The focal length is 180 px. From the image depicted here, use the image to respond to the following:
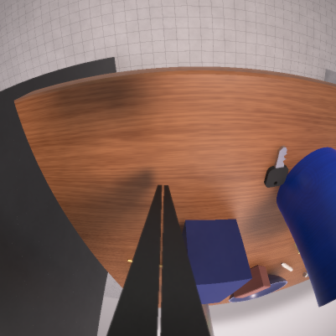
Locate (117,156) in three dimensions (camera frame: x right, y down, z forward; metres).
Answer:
(-0.035, -0.008, 0.124)

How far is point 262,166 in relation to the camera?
0.429ft

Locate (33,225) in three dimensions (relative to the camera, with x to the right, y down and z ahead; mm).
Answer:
(-248, 110, 261)

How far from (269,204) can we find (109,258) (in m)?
0.21

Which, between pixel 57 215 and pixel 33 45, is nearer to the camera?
pixel 57 215

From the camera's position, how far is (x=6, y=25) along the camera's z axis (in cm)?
52.5

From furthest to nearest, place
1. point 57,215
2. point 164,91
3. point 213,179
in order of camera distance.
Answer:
point 57,215 → point 213,179 → point 164,91

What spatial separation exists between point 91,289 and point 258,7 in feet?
4.50

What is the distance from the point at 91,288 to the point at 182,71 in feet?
2.00

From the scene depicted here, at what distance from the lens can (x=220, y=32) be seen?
685mm

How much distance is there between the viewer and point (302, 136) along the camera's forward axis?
0.12 meters

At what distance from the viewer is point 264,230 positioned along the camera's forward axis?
18.8cm

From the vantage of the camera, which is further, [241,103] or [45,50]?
[45,50]

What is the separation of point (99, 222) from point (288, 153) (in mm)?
187

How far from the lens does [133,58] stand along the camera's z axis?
76.8 cm

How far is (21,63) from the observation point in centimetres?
70.9

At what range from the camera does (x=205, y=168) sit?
0.431 feet
